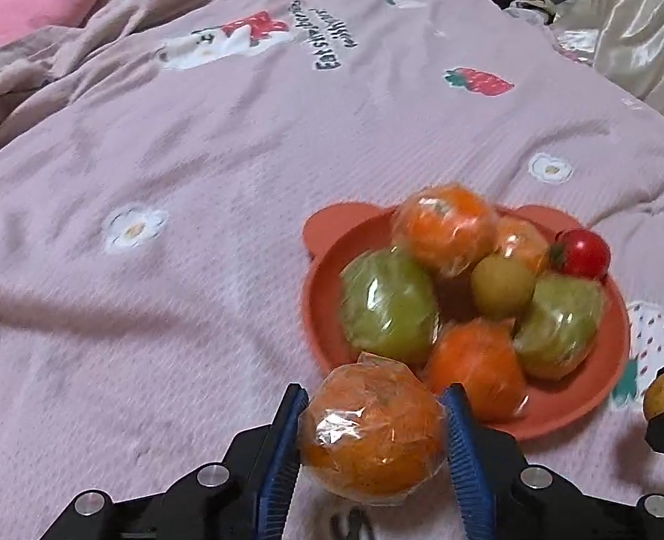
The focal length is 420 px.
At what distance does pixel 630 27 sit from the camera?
961 mm

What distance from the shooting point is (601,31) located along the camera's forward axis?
1.02 metres

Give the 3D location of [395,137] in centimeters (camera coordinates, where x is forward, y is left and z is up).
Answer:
(27.8, -4.2, 9.1)

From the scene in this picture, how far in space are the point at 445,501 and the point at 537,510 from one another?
0.09 meters

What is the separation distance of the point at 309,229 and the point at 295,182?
44 mm

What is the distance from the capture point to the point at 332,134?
0.27 m

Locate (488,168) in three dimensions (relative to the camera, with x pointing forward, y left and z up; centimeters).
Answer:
(26.1, -10.2, 6.9)

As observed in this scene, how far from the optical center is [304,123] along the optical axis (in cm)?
28.0

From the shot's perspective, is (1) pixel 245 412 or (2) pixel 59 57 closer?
(1) pixel 245 412

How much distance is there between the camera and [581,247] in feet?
0.57

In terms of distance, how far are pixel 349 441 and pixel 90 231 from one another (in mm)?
185

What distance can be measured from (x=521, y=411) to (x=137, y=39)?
0.48 meters

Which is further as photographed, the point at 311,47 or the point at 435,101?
the point at 311,47

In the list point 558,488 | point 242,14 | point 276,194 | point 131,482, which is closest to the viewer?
point 558,488

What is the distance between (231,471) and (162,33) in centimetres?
46.8

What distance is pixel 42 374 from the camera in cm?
16.0

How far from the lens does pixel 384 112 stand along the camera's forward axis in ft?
0.98

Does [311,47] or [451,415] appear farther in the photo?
[311,47]

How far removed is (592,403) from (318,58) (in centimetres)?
35.6

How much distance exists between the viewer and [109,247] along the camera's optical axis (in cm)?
19.7

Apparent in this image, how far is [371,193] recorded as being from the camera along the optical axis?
241 mm

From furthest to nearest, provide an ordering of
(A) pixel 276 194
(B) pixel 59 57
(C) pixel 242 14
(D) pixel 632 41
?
(D) pixel 632 41 → (C) pixel 242 14 → (B) pixel 59 57 → (A) pixel 276 194

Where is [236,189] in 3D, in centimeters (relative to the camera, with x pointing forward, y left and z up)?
(23.4, 5.5, 4.6)
